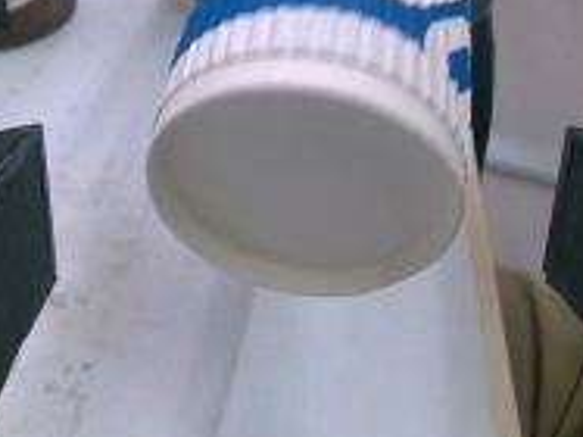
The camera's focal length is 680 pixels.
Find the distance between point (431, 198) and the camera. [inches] 4.5
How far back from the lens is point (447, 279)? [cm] 29.3
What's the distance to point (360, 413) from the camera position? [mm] 245
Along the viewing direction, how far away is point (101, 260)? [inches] 10.4
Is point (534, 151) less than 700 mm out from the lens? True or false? False.
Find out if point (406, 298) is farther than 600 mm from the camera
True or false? False.
